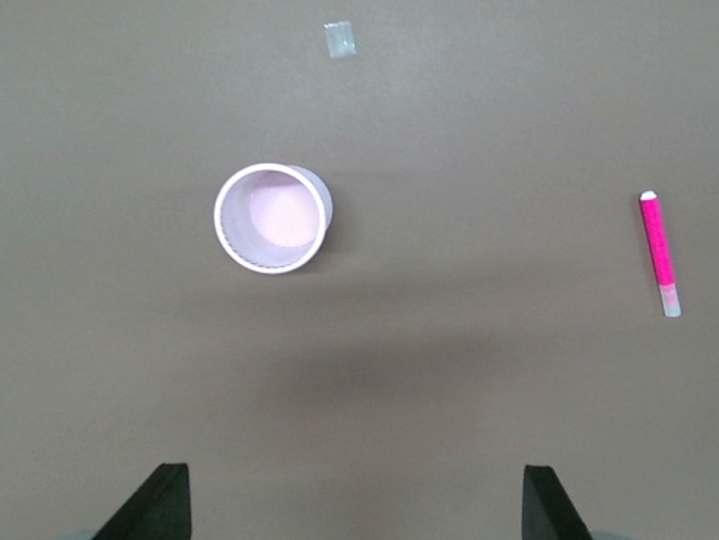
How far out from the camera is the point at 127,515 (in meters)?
0.12

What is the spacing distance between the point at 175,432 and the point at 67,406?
0.376 feet

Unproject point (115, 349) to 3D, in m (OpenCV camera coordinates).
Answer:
(-0.248, 0.081, 0.593)

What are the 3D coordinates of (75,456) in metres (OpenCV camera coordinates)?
(-0.303, 0.198, 0.620)

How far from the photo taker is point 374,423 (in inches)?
23.63

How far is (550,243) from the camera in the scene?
55.4cm

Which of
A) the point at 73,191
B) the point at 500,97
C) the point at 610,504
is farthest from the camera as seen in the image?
the point at 610,504

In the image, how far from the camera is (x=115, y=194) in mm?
559

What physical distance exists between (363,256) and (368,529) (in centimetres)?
30.8

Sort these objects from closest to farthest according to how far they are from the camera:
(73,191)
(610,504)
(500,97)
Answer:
(500,97)
(73,191)
(610,504)

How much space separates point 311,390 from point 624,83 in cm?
43.4

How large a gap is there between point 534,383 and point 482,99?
0.964 feet

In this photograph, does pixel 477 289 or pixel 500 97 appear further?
pixel 477 289

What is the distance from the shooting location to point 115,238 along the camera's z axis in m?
0.57

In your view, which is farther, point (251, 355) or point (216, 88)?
point (251, 355)

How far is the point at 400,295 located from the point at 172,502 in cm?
43.8

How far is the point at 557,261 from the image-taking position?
0.56 metres

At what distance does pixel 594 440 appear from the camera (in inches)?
23.46

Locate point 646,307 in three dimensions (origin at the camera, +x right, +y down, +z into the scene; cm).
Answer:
(29.6, 3.8, 56.4)

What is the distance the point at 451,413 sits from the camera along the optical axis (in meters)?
0.59

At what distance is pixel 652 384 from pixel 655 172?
0.731 feet

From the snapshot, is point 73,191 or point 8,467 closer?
point 73,191

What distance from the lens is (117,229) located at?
567mm
